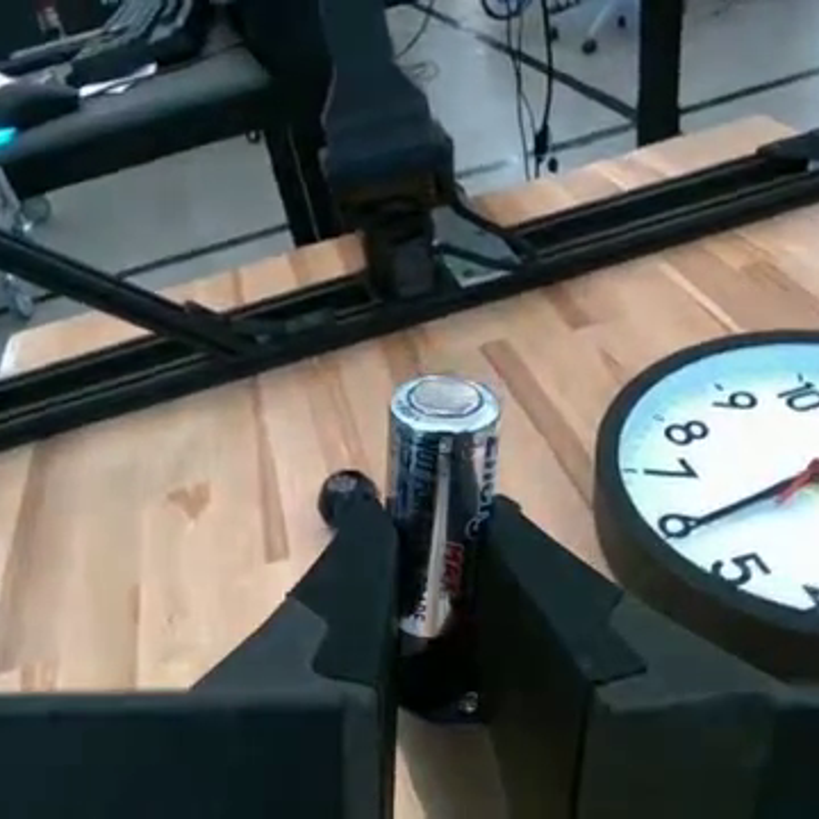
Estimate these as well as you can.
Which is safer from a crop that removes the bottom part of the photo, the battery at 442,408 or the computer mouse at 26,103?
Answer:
the computer mouse
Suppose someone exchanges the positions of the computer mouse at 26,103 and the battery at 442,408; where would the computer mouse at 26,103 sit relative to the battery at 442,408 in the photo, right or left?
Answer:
right
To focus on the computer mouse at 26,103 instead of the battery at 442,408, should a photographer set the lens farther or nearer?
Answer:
farther
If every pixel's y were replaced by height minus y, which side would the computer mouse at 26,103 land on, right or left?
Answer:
left
